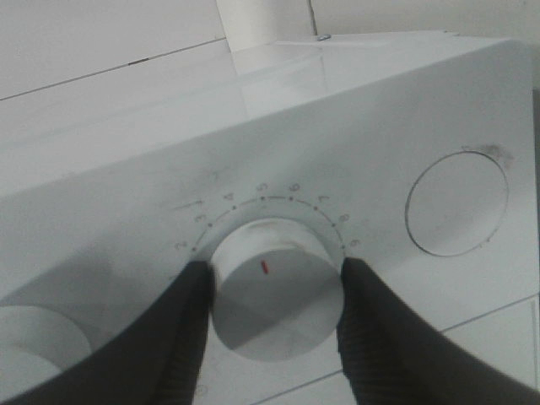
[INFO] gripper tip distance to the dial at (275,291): 0.012 m
